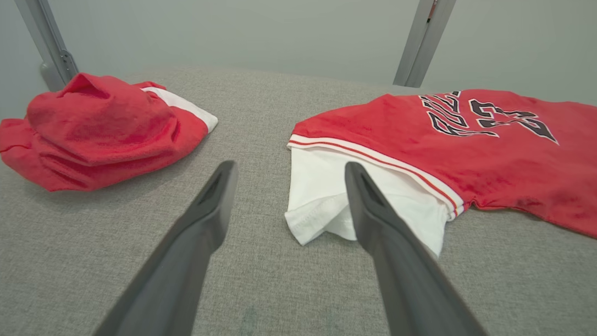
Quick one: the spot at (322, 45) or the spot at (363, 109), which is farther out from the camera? spot at (322, 45)
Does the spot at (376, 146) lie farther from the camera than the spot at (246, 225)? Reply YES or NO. YES
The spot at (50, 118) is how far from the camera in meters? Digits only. 0.166
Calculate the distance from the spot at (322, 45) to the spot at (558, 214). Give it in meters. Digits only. 0.590
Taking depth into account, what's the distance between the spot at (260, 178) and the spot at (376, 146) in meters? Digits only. 0.113
